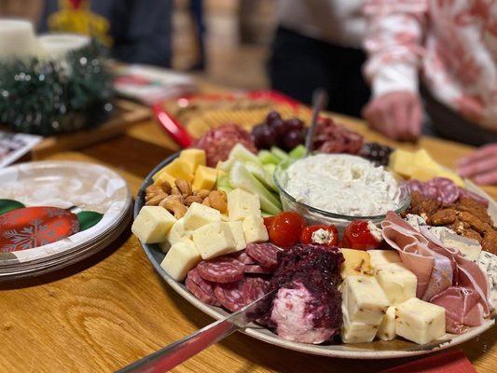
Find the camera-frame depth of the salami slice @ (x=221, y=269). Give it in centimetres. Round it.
61cm

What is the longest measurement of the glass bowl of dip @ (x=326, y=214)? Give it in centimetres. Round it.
11cm

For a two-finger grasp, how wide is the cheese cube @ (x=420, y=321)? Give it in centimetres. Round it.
3cm

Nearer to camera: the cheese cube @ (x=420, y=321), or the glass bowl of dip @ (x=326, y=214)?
The cheese cube

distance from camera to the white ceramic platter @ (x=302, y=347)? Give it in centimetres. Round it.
56cm

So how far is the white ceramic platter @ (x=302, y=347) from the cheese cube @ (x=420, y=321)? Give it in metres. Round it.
0.09m

